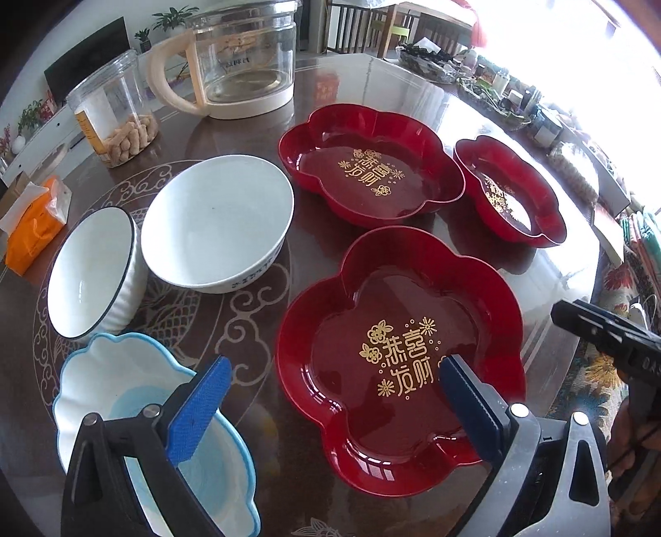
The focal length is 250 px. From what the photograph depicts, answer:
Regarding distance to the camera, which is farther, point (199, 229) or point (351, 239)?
point (351, 239)

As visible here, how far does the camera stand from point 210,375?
8.7cm

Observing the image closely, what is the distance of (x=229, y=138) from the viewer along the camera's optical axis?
0.266 m

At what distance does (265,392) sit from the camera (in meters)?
0.163

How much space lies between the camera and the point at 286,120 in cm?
28.8

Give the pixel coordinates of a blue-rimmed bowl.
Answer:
(124, 397)

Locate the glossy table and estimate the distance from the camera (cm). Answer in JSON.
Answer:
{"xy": [396, 86], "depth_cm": 37.4}

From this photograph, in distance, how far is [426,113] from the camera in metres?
0.339

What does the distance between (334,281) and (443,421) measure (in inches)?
5.23

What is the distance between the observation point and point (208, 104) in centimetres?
25.8

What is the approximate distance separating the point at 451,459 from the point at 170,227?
0.850ft

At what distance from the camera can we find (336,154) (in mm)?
251

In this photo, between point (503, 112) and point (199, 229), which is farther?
point (503, 112)

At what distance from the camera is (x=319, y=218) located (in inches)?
8.85

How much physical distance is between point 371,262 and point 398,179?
0.121 m

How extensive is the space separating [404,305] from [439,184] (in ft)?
0.468

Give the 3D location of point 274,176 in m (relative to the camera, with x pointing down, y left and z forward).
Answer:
(-0.078, 0.044, 0.170)

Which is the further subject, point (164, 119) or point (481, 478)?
point (164, 119)

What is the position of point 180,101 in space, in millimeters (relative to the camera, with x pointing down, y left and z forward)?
(-247, 208, 230)
